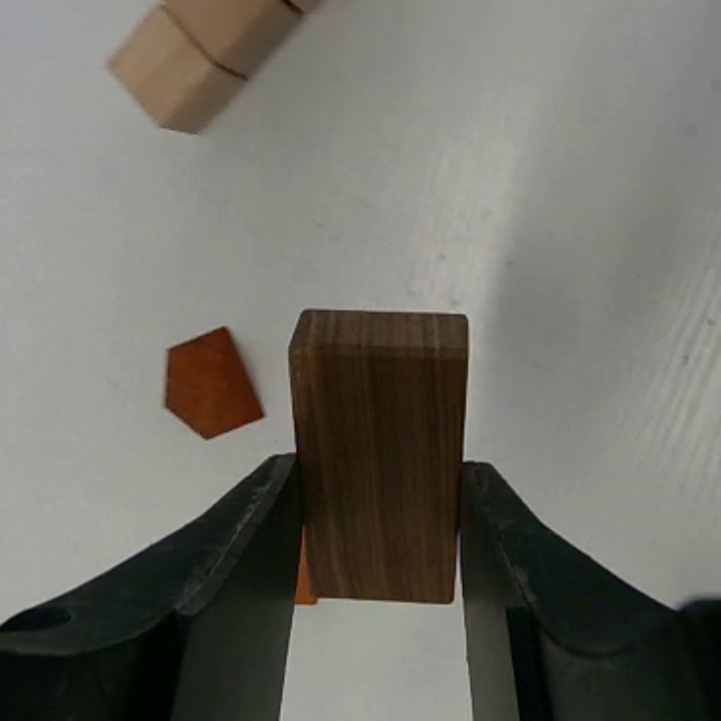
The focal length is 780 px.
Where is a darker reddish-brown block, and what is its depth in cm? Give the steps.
Pixel: (210, 392)
Endpoints: (187, 343), (224, 431)
Size in the image = sqrt((224 - 187)^2 + (431 - 343)^2) = 95 px
Actual size ≈ 3.8 cm
Distance from the camera = focal length * actual size / size in the image = 780 * 3.8 / 95 = 31.2 cm
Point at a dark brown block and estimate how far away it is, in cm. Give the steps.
Pixel: (376, 376)
Endpoints: (298, 453), (460, 459)
Size in the image = sqrt((460 - 298)^2 + (459 - 453)^2) = 162 px
Actual size ≈ 2.9 cm
Distance from the camera = focal length * actual size / size in the image = 780 * 2.9 / 162 = 14.0 cm
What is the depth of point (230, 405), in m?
0.308
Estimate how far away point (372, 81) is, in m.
0.280
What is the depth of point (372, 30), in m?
0.277
